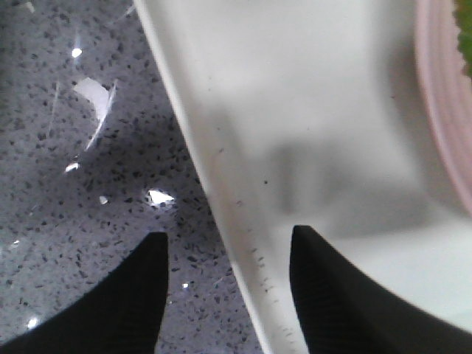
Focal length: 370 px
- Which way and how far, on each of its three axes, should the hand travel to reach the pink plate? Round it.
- right by 7 centimeters, up by 5 centimeters, forward by 1 centimeter
